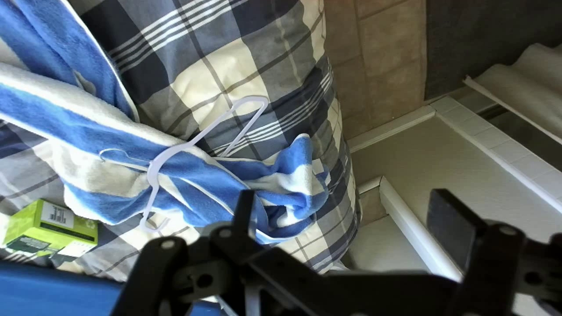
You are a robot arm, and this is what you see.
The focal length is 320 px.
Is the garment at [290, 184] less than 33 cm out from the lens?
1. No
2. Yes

1

